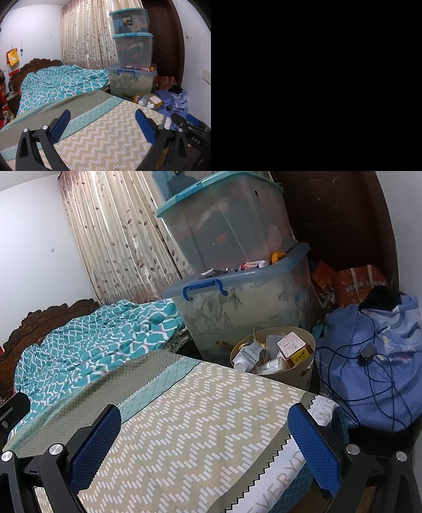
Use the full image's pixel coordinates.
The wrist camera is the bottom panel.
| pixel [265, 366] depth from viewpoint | 42.5 cm. |
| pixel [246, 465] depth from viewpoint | 22.3 cm. |
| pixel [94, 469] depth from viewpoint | 6.9 cm. |
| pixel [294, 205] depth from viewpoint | 102.6 cm. |
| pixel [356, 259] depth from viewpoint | 91.7 cm. |
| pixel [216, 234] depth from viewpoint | 57.1 cm. |
